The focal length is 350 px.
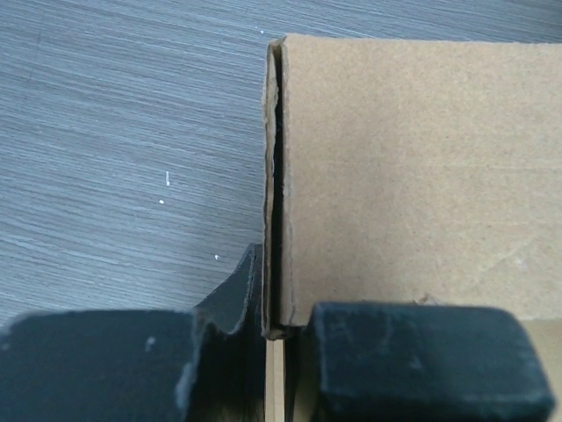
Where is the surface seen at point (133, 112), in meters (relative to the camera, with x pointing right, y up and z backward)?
(-0.111, 0.075, -0.257)

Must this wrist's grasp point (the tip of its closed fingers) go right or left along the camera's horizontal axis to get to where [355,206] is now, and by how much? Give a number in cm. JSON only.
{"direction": "right", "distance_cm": 1.7}

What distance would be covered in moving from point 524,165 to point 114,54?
292mm

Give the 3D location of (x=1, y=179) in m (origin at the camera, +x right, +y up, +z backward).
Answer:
(-0.197, 0.023, -0.239)

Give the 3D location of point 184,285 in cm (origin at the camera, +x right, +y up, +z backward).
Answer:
(-6.5, -4.9, -23.1)

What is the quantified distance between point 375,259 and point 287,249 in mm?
15

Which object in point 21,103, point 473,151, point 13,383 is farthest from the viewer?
point 21,103

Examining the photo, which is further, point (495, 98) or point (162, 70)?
point (162, 70)

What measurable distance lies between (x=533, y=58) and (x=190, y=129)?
22.2cm

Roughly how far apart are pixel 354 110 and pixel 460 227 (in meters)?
0.030

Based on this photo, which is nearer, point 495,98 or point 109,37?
point 495,98

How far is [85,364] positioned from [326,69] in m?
0.064

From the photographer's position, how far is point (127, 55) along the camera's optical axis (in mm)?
267

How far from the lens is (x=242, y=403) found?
0.065 m

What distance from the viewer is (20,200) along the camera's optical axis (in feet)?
0.777

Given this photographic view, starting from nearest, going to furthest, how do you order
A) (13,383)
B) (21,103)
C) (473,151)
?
(13,383), (473,151), (21,103)

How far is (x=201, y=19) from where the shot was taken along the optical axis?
27.9 centimetres

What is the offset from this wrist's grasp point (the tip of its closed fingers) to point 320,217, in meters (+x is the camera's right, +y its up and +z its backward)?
(0.010, 0.017, 0.087)

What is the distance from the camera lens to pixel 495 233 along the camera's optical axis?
62 mm

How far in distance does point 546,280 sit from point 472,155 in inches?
1.01

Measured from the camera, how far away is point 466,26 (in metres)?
0.296

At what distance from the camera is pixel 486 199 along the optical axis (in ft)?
0.208

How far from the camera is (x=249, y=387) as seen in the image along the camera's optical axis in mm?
65

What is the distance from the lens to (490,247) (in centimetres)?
6.1

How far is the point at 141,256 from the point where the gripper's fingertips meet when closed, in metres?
0.125

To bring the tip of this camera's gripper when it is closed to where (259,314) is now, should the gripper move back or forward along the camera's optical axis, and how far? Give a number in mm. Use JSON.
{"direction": "back", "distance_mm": 70}

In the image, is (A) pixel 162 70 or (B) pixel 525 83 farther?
(A) pixel 162 70
